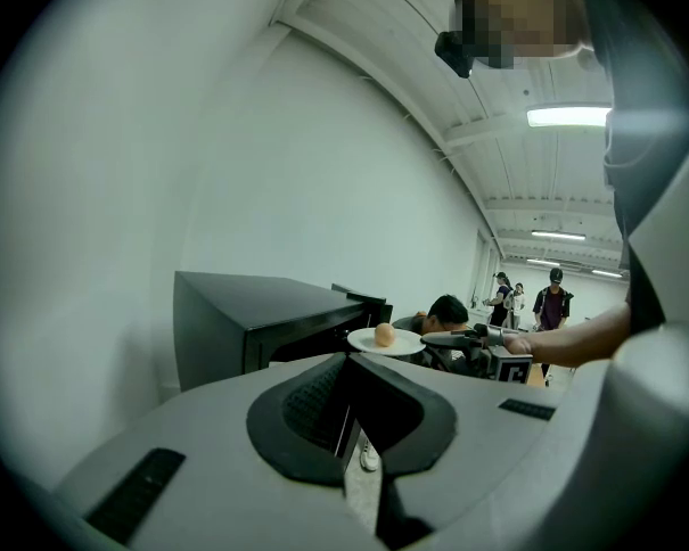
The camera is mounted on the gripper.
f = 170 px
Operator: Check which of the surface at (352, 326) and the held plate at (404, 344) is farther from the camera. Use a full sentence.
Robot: From the camera's viewpoint, the farther of the surface at (352, 326) and the held plate at (404, 344) is the surface at (352, 326).
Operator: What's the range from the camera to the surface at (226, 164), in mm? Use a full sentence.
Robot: The surface at (226, 164) appears at a camera distance of 632 mm.
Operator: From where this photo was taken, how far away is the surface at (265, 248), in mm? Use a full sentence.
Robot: In camera coordinates, the surface at (265, 248) has a depth of 828 mm.
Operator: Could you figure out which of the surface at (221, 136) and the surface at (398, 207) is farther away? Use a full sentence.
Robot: Of the surface at (221, 136) and the surface at (398, 207), the one sitting further away is the surface at (398, 207).
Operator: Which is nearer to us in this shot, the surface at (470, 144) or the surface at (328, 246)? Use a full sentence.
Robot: Of the surface at (328, 246) and the surface at (470, 144), the one nearer the lens is the surface at (328, 246).
